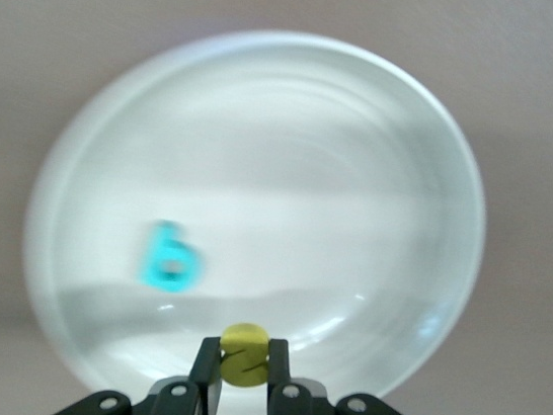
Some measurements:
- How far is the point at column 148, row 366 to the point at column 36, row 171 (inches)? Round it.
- 4 inches
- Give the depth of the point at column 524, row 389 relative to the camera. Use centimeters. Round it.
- 26 centimeters
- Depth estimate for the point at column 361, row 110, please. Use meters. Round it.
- 0.17 meters
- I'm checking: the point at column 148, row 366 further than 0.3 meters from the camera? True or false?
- false
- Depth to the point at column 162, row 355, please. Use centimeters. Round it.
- 20 centimeters
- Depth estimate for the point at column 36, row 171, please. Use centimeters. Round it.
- 17 centimeters
